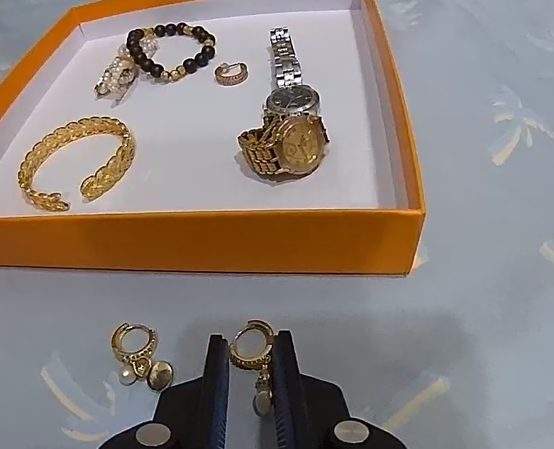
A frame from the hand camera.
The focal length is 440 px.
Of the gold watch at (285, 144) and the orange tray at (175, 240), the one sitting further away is the gold watch.
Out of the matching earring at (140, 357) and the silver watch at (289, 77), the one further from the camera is the silver watch.
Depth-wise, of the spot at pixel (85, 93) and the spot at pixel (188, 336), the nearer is the spot at pixel (188, 336).
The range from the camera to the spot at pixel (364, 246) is 13 cm.
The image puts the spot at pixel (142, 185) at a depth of 18 cm.
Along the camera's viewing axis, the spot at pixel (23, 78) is 22 cm out.
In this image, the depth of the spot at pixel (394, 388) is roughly 12 cm.
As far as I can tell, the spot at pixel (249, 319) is 14 cm from the camera.
